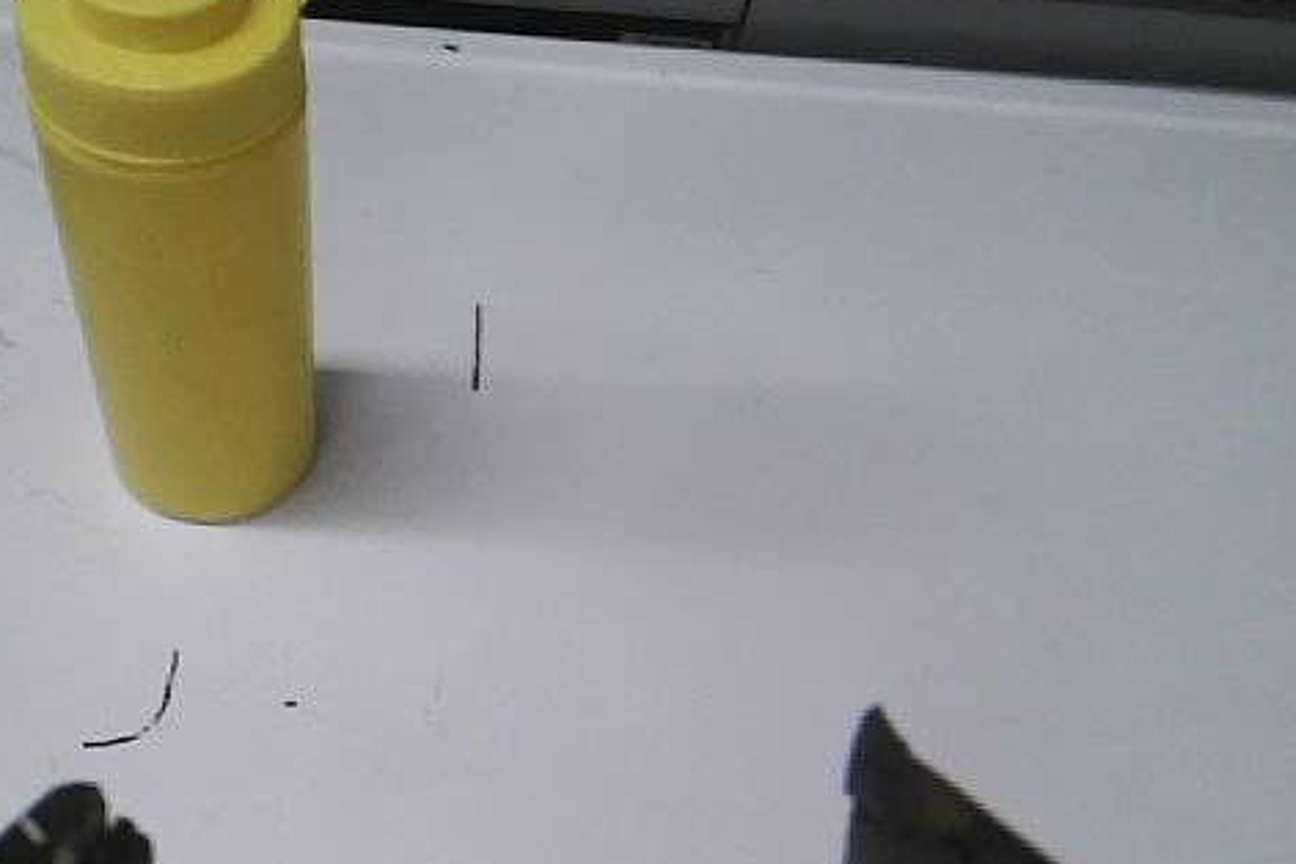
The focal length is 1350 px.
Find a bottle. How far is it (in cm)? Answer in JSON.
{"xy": [155, 15], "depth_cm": 27.6}
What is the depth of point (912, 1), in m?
0.55
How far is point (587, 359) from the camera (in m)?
0.46
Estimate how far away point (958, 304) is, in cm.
49.0
